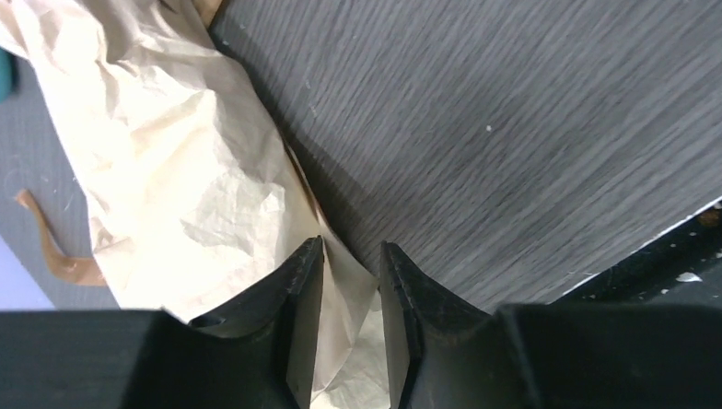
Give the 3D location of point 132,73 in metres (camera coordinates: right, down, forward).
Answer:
(-0.081, -0.046, 0.138)

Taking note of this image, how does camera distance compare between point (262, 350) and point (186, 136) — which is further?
point (186, 136)

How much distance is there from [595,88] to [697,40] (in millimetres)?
23

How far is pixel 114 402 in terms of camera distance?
0.099ft

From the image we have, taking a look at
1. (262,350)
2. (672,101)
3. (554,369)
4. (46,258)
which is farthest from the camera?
(46,258)

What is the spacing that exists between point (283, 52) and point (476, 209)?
10.1cm

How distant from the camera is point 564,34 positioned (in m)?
0.110

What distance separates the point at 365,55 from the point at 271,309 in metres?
0.101

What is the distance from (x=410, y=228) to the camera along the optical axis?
0.162 metres

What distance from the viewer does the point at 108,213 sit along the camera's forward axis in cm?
16.1

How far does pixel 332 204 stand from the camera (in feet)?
0.590

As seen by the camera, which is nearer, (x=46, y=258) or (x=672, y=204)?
(x=672, y=204)

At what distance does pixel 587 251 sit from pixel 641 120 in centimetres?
4.3

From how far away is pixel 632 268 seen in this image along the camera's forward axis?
0.405ft

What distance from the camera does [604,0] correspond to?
0.103 meters

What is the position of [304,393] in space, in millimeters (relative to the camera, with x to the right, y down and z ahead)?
(-16, 52, 109)

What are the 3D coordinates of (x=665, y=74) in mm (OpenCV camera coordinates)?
(78, -33, 102)

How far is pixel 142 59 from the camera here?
0.456 feet

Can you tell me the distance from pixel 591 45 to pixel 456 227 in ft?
0.237

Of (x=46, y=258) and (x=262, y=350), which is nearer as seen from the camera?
(x=262, y=350)

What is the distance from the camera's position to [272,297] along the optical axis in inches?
3.61

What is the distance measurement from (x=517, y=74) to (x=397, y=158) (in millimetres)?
52

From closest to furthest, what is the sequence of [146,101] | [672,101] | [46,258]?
[672,101] < [146,101] < [46,258]
